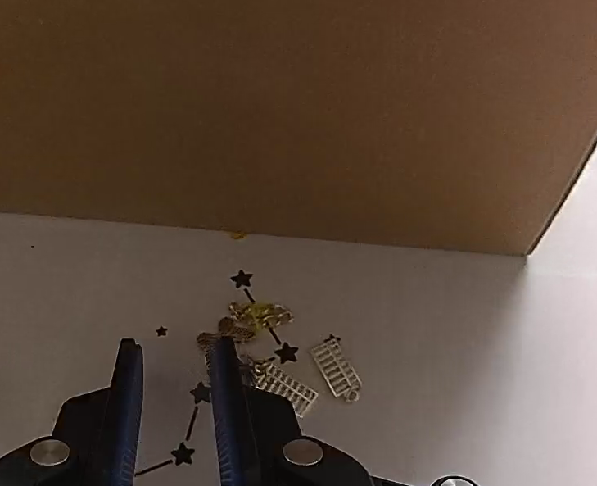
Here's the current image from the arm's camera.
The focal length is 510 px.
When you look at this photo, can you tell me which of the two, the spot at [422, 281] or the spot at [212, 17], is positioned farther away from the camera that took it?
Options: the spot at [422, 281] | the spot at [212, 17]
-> the spot at [422, 281]
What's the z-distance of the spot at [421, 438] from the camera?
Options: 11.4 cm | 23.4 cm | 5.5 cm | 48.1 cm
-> 11.4 cm
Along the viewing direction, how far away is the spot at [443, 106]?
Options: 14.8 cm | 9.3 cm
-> 9.3 cm
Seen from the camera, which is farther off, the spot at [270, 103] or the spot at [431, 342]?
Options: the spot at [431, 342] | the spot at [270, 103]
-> the spot at [431, 342]
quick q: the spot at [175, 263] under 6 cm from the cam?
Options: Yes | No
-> No
